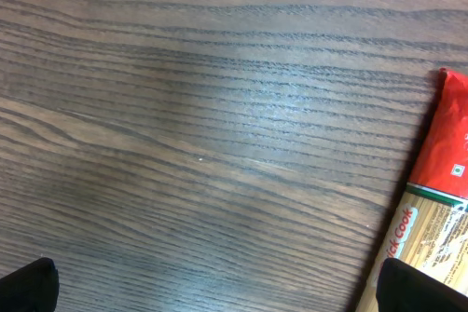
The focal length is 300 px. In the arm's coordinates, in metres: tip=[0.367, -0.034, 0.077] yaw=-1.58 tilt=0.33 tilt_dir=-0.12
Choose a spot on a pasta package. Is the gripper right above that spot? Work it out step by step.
Pasta package: at (448, 232)
Where the gripper would land: (205, 206)
Error right in the image ≈ 0.134 m
Error up in the image ≈ -0.008 m
Image right, in the arm's axes = (cos(yaw), sin(yaw)) = (cos(-1.58), sin(-1.58)) = (-0.009, -1.000)
Image up, in the arm's axes = (-sin(yaw), cos(yaw)) = (1.000, -0.009)
Move = error right × image right + error up × image up = 0.134 × (-0.009, -1.000) + (-0.008) × (1.000, -0.009) = (-0.009, -0.134) m
Goal = tip + move = (0.367, -0.034) + (-0.009, -0.134) = (0.358, -0.168) m
Length of the move = √((-0.009)² + (-0.134)²) = 0.134 m
Lined up (within 0.02 m)? 0.134 ≥ 0.02, so no
